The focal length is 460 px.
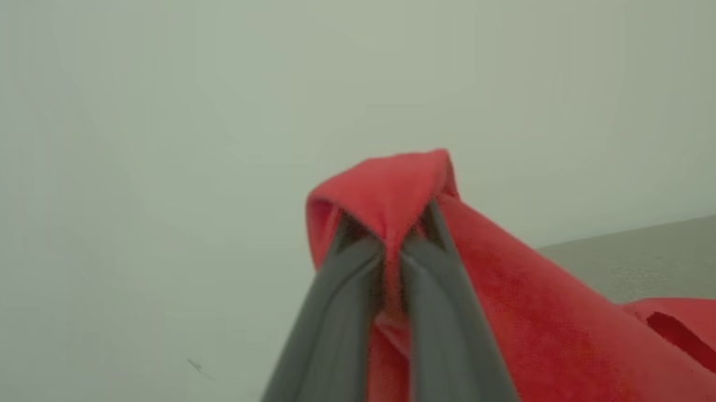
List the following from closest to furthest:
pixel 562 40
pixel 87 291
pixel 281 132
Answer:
pixel 562 40 < pixel 281 132 < pixel 87 291

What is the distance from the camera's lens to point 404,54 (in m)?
0.528

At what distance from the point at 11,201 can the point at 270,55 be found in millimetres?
480

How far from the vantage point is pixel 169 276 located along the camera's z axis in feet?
2.348

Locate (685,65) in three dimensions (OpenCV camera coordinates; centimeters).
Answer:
(36.1, -14.9, 48.5)

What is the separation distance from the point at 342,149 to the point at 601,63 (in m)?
0.317

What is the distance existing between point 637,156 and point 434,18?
0.954 ft

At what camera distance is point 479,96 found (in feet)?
1.756

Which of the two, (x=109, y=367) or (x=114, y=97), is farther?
(x=109, y=367)

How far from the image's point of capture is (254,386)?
77.7 cm

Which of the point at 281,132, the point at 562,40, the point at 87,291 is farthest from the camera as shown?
the point at 87,291

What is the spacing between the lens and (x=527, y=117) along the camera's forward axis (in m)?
0.537

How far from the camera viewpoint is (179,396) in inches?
32.00

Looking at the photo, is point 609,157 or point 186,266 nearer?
point 609,157

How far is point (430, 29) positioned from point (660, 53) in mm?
252

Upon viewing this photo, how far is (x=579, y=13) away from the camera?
1.577 feet

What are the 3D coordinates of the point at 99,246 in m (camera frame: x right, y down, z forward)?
(-0.390, 0.069, 0.713)

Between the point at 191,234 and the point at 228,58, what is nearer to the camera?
the point at 228,58

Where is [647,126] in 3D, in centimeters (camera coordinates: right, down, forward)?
(33.6, -8.6, 51.9)

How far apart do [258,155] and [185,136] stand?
0.335ft

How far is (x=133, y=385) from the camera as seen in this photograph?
81.7 centimetres

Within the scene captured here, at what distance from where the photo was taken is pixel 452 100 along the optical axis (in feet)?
1.779

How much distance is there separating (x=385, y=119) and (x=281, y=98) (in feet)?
0.436
